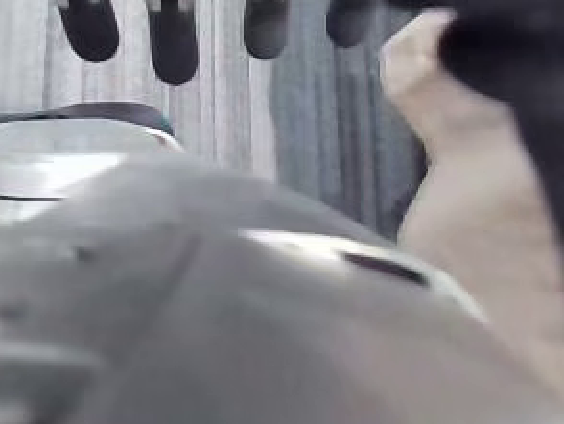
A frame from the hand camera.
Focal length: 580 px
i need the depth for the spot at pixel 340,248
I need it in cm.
Approx. 14.1 cm
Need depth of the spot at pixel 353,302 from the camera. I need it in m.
Approx. 0.103 m
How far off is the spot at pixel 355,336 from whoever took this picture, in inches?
Approx. 3.5 in
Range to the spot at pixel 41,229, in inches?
Approx. 5.2 in
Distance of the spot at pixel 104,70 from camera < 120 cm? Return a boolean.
True
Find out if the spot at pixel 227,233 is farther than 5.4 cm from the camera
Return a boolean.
True
